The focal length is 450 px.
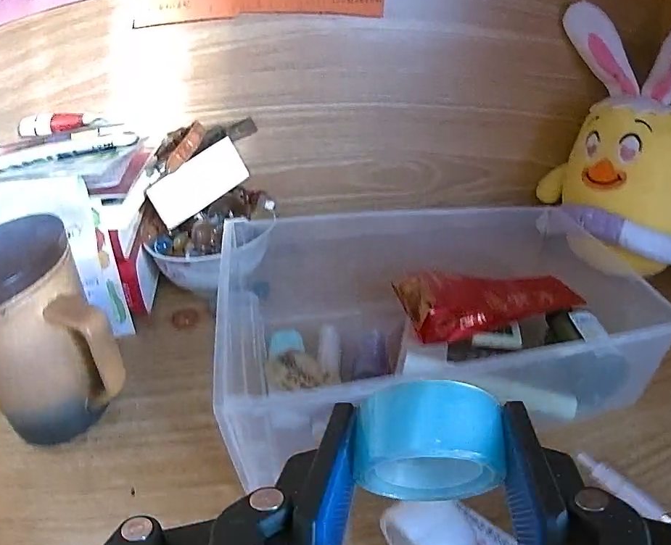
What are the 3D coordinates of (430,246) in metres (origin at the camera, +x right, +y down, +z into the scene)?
(0.070, -0.019, 0.325)

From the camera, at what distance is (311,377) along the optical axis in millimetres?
234

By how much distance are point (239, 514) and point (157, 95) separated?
1.149ft

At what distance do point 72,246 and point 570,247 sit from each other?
0.354 m

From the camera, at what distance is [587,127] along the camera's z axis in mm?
365

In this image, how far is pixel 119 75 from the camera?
317 millimetres

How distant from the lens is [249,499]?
0.079 m

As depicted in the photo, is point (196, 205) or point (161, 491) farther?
point (196, 205)

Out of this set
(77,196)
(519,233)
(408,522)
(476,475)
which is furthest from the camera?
(519,233)

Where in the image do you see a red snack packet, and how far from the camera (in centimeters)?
[490,298], 28.9 centimeters

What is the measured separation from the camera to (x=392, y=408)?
9.9cm

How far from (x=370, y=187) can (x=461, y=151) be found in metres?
0.097

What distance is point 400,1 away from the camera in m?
0.329

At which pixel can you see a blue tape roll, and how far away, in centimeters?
[428, 440], 9.0 centimeters

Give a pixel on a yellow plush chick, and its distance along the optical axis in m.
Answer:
[642,182], 0.305 m

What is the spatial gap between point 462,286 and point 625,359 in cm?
12.3

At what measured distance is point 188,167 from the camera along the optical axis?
302 millimetres

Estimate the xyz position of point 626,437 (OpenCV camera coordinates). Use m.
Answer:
(0.175, 0.102, 0.218)

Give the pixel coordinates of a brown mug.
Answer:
(33, 327)

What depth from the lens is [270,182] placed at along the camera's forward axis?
0.395 metres

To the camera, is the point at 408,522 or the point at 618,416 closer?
the point at 408,522
